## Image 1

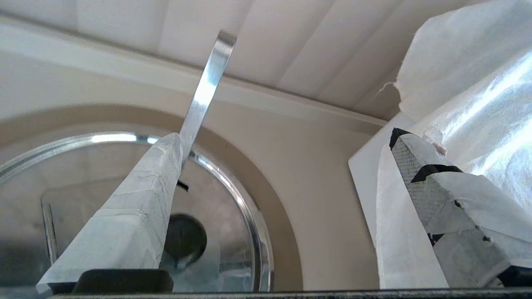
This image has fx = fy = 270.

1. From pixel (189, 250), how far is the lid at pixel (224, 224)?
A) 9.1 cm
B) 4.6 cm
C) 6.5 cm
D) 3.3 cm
B)
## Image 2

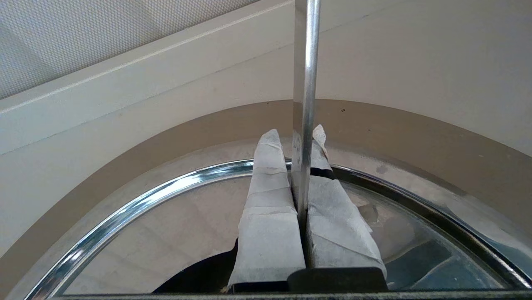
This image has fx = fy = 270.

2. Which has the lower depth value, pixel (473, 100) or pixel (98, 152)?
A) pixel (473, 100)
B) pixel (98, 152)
A)
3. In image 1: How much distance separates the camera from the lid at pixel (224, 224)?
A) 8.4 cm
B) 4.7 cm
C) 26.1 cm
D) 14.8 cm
C)
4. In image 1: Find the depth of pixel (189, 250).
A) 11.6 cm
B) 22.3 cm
B)
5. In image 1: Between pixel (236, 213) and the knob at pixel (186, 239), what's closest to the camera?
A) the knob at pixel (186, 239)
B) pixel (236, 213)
A)
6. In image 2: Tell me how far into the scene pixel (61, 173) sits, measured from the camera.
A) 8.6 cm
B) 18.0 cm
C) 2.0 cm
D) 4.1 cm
B)
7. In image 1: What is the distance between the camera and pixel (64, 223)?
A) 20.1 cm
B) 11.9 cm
A)
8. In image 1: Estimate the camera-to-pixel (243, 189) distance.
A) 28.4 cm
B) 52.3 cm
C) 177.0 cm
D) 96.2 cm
A)
